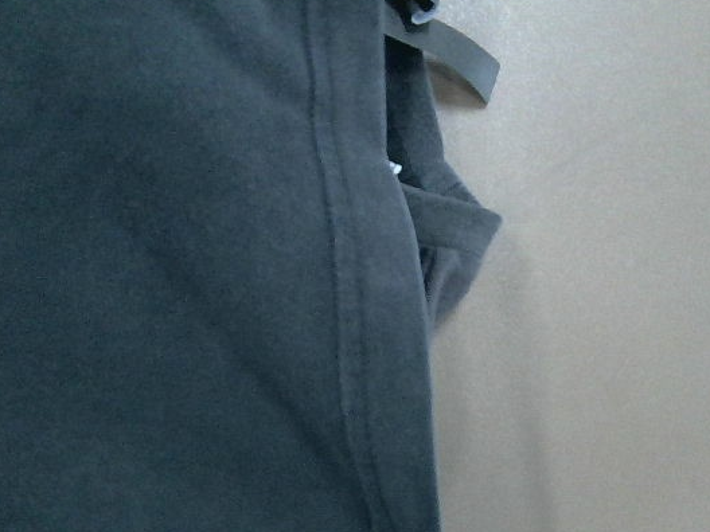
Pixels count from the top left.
In this image, the point at (621,167) is behind the point at (39,261) by roughly 0.037 m.
The camera is separated from the point at (607,24) by 0.216 m.
The direct distance between the point at (319,54) and the point at (621,167) works out to 0.107 m.
